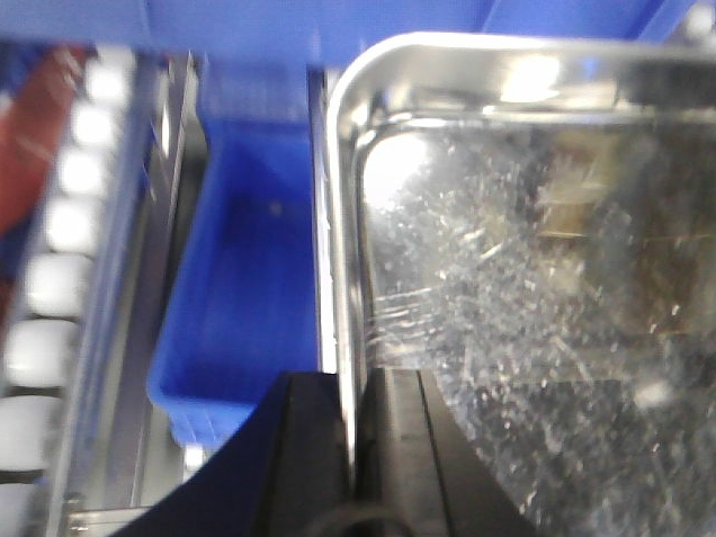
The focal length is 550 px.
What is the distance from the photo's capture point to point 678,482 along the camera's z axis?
18.8cm

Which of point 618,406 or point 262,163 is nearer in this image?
point 618,406

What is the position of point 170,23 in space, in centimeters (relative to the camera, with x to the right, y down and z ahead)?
(-10.7, -14.0, 31.0)

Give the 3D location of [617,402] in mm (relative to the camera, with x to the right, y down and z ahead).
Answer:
(86, 44, 191)

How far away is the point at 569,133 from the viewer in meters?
0.22

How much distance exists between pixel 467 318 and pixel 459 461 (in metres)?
0.11

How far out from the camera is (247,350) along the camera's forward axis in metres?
0.80

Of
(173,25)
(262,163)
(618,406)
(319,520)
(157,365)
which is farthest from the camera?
(262,163)

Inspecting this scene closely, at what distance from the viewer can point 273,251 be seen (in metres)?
0.88

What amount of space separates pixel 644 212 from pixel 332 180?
12.6cm

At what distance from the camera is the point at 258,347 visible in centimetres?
80.6

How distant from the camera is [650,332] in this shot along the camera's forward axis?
0.674 ft

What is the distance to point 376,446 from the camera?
9.1 centimetres

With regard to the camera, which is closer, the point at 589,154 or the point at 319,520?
the point at 319,520

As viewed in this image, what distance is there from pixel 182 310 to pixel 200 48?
36.3cm

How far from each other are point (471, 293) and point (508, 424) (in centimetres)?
4.4

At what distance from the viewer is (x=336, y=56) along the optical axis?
1.100ft

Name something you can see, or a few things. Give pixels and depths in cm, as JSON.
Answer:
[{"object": "shiny silver tray", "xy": [538, 282], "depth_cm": 20.0}, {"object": "blue bin", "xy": [247, 282], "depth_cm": 85.7}]
